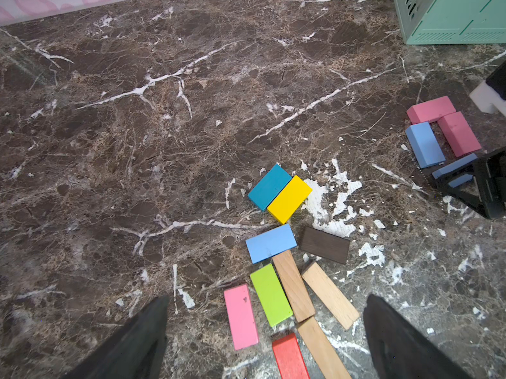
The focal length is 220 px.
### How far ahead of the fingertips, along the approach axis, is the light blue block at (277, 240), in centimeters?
15.5 centimeters

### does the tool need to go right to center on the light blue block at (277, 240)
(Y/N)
Y

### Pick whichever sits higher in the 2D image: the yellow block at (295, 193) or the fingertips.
The yellow block at (295, 193)

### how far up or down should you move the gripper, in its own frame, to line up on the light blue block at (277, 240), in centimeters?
Down 9.6 centimeters

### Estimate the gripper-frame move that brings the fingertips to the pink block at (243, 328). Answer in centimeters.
Left 2.6 centimeters, down 16.3 centimeters and forward 9.1 centimeters

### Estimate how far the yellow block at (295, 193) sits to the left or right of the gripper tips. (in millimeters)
Right 40 millimeters

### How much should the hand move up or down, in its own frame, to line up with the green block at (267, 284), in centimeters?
Down 13.1 centimeters

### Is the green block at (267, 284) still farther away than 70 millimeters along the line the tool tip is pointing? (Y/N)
Y

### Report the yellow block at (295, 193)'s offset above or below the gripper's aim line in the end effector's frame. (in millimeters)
Down 54 millimeters

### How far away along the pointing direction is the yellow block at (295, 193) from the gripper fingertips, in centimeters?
19.5 centimeters

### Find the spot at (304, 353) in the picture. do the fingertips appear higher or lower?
Higher

